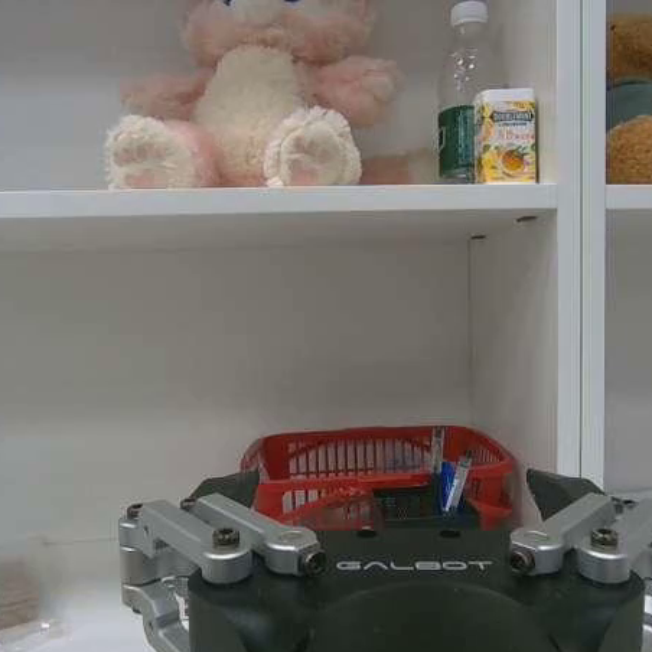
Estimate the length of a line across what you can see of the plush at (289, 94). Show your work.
True span ~ 24.6 cm
Opposite edges: (123, 94), (395, 94)
Span in pixels = 395 - 123 = 272 px
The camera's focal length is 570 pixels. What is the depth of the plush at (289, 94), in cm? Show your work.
Depth = focal length * true span / span in pixels = 570 * 24.6 / 272 = 51.6 cm
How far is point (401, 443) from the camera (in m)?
0.650
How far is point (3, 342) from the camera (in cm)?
60.8
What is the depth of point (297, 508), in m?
0.472
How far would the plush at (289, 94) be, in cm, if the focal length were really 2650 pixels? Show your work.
Depth = focal length * true span / span in pixels = 2650 * 24.6 / 272 = 239.7 cm
